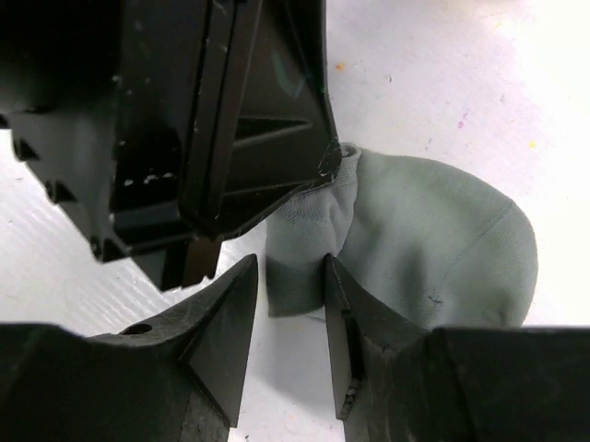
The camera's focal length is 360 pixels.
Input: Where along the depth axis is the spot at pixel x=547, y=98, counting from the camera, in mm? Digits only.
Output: 155
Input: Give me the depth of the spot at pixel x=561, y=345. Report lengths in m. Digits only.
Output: 0.033
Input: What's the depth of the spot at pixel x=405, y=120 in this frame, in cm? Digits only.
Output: 15.7
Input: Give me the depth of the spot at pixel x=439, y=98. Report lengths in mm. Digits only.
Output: 156
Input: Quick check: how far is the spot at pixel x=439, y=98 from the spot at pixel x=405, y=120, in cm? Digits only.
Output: 1.7
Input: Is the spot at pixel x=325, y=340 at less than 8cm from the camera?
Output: Nope.
